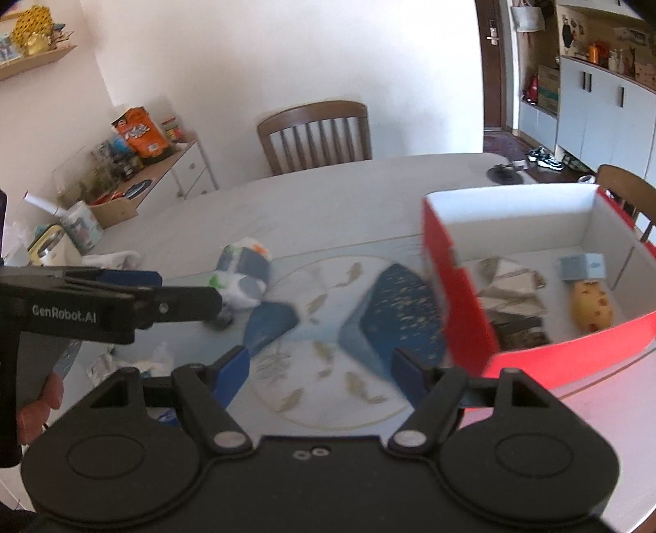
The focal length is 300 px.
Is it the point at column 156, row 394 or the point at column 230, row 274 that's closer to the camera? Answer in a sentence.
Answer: Of the point at column 156, row 394 and the point at column 230, row 274, nearest the camera position is the point at column 156, row 394.
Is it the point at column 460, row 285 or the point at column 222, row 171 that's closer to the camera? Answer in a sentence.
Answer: Of the point at column 460, row 285 and the point at column 222, row 171, nearest the camera position is the point at column 460, row 285.
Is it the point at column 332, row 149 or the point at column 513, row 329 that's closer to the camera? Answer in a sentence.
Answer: Of the point at column 332, row 149 and the point at column 513, row 329, nearest the camera position is the point at column 513, row 329.
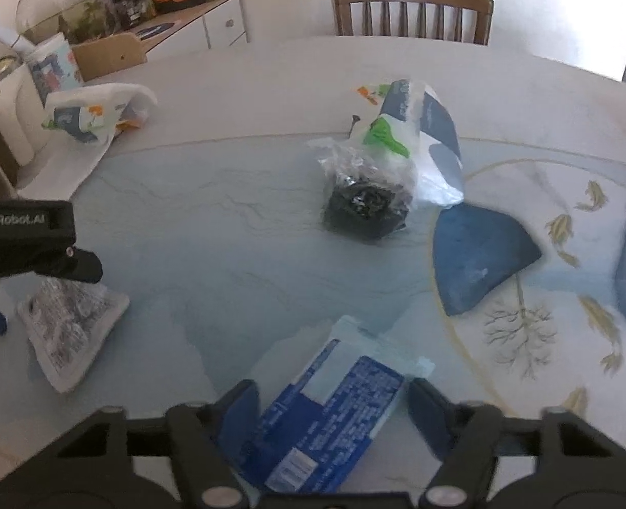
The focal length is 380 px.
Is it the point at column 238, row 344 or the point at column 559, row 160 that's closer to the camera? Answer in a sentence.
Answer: Of the point at column 238, row 344 and the point at column 559, row 160, nearest the camera position is the point at column 238, row 344.
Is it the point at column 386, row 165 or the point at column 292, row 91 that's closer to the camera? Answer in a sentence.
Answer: Of the point at column 386, row 165 and the point at column 292, row 91, nearest the camera position is the point at column 386, row 165.
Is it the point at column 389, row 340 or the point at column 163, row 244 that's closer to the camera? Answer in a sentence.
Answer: Of the point at column 389, row 340 and the point at column 163, row 244, nearest the camera position is the point at column 389, row 340.
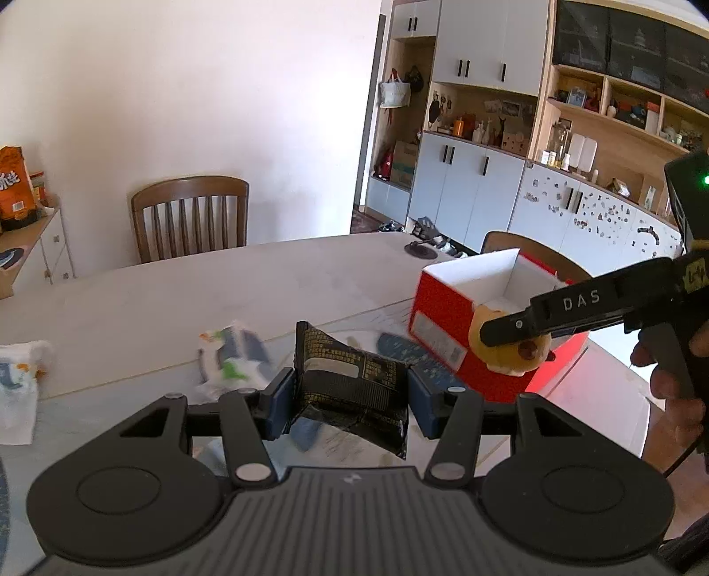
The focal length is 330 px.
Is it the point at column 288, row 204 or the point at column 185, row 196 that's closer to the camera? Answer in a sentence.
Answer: Of the point at column 288, row 204 and the point at column 185, row 196, nearest the camera position is the point at column 185, row 196.
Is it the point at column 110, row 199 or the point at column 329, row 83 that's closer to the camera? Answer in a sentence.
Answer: Of the point at column 110, row 199 and the point at column 329, row 83, nearest the camera position is the point at column 110, row 199.
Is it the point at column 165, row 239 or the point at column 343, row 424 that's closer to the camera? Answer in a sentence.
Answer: Of the point at column 165, row 239 and the point at column 343, row 424, nearest the camera position is the point at column 343, row 424.
